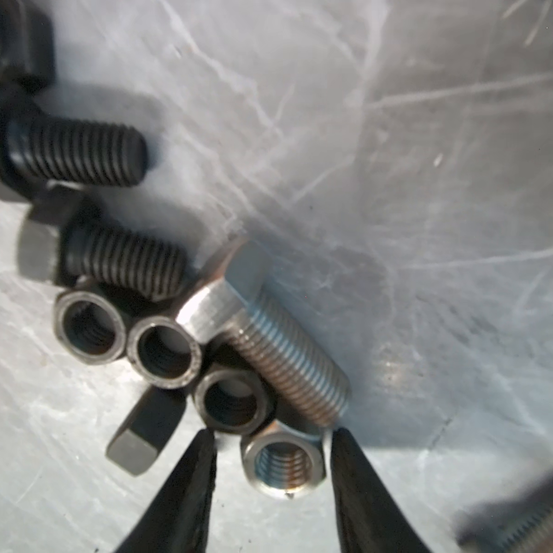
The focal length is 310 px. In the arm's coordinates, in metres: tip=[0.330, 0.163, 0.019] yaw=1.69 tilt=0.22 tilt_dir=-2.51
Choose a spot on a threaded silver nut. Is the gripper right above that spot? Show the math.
Threaded silver nut: at (281, 454)
Spot straight below the gripper: (269, 445)
Error right in the image ≈ 0.004 m
Error up in the image ≈ 0.000 m
Image right, in the arm's axes = (cos(yaw), sin(yaw)) = (cos(1.69), sin(1.69)) = (-0.119, 0.993)
Image up, in the arm's axes = (-sin(yaw), cos(yaw)) = (-0.993, -0.119)
Move = error right * image right + error up * image up = 0.004 * (-0.119, 0.993) + 0.000 * (-0.993, -0.119) = (0.000, 0.004) m
Goal = tip + move = (0.330, 0.163) + (0.000, 0.004) = (0.330, 0.167) m
Length of the move = sqrt(0.000^2 + 0.004^2) = 0.004 m
Lined up (within 0.02 m)? 0.004 < 0.02, so yes
